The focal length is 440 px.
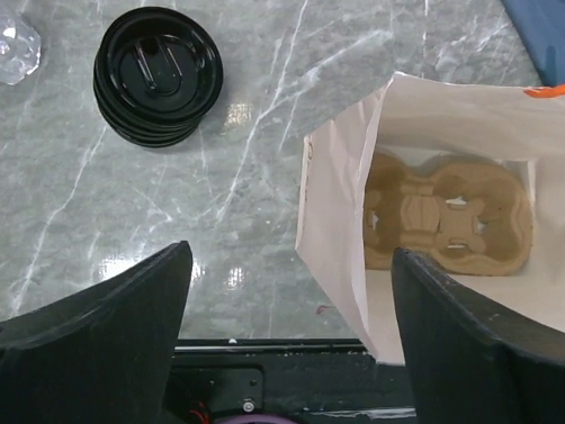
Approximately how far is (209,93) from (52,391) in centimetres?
30.2

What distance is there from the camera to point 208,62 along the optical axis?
0.349 metres

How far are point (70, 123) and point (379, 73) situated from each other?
0.298 metres

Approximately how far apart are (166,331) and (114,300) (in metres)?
0.032

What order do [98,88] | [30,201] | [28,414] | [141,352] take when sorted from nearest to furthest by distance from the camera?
[28,414] → [141,352] → [98,88] → [30,201]

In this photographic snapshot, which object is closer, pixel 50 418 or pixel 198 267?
pixel 50 418

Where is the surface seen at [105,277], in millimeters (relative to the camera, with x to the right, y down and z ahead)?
(-167, 61, 427)

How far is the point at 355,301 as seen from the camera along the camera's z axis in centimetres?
18.4

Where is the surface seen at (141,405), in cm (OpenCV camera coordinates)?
(-3.4, 4.6, 10.8)

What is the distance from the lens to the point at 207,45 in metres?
0.345

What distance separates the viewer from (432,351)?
96 millimetres

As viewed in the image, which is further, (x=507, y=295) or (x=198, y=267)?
(x=198, y=267)

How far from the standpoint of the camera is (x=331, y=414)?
451 millimetres

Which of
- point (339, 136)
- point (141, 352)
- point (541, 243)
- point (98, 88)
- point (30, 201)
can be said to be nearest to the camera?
point (141, 352)

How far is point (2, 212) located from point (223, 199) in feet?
0.655

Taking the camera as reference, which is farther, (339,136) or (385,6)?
(385,6)

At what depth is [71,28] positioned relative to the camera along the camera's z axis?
1.328 feet

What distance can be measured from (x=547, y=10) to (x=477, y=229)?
23.8cm

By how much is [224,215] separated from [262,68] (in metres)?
0.146

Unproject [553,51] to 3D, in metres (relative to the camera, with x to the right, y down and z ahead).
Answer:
(0.279, -0.166, 0.432)

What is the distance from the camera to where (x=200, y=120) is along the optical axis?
38.2cm

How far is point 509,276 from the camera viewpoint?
39.1 cm

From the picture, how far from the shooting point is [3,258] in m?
0.418
